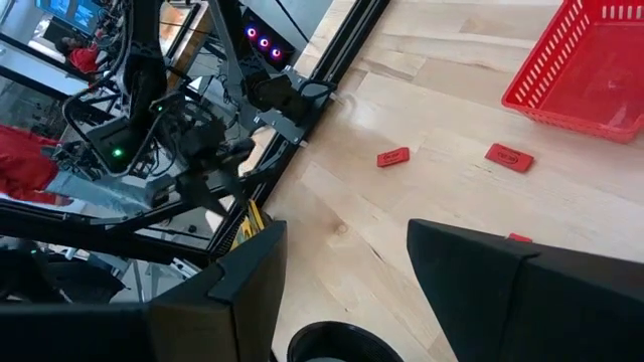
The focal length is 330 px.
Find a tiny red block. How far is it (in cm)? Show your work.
Position in the image: (501, 155)
Endpoints: (489, 151), (530, 165)
Span in pixels = sqrt((530 - 489)**2 + (165 - 151)**2) = 43 px
Real span ~ 4.6 cm
Distance = focal length * real span / span in pixels = 330 * 4.6 / 43 = 35.3 cm
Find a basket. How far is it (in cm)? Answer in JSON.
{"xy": [576, 89], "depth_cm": 34.4}
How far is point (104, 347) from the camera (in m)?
0.034
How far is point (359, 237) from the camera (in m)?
0.473
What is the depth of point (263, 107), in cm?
57.9
